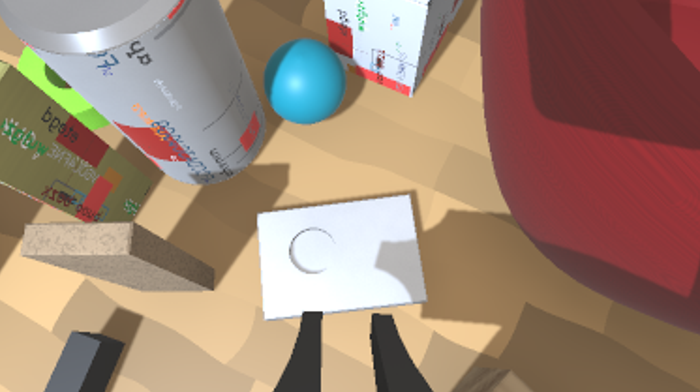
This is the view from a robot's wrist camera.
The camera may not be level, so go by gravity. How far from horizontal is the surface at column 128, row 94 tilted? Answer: 90 degrees
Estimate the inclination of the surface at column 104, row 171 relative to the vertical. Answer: 0 degrees
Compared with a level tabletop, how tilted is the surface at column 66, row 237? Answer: 0 degrees
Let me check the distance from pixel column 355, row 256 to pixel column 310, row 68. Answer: 9 centimeters
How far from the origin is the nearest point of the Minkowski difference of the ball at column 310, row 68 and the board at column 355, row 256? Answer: 4 centimeters
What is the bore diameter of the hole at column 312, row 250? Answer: 2 centimeters
